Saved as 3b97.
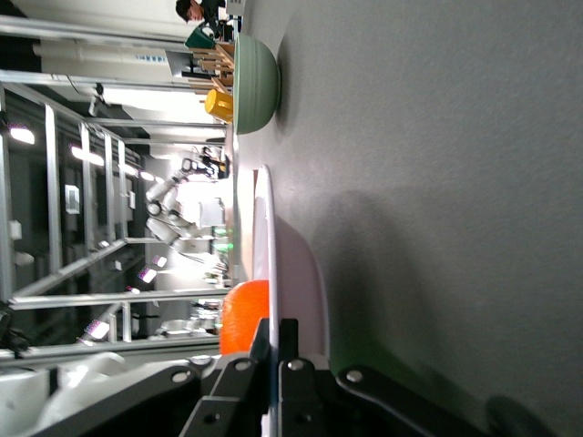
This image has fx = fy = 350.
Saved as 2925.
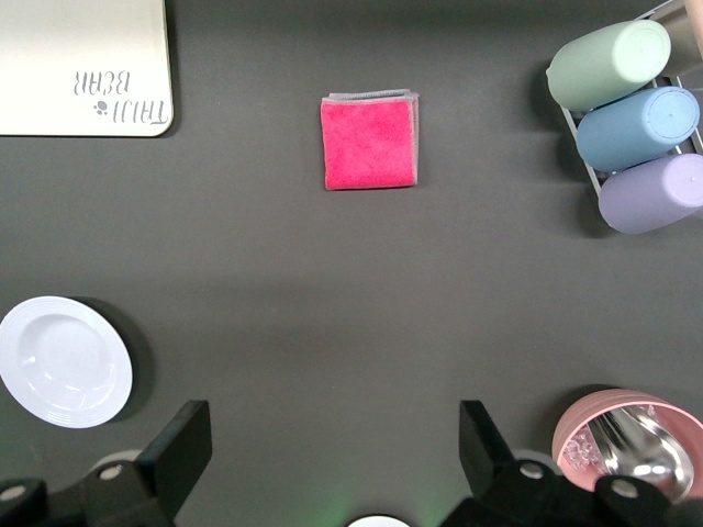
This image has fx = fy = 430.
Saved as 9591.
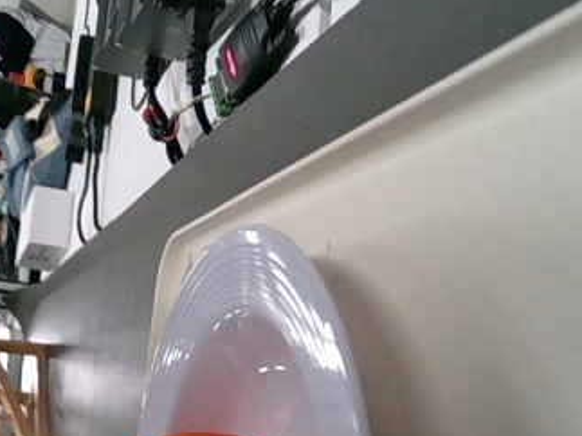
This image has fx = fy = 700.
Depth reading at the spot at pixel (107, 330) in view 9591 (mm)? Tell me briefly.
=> 638 millimeters, roughly.
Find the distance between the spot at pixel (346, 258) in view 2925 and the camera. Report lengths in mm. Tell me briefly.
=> 598 millimeters, roughly.
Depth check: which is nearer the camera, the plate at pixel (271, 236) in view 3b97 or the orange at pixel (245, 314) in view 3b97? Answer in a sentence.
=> The plate sits closer.
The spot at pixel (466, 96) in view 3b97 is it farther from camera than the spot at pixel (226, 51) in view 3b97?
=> No
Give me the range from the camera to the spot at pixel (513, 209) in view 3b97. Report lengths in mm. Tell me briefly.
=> Maybe 98 millimeters.
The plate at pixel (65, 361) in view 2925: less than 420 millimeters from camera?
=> No
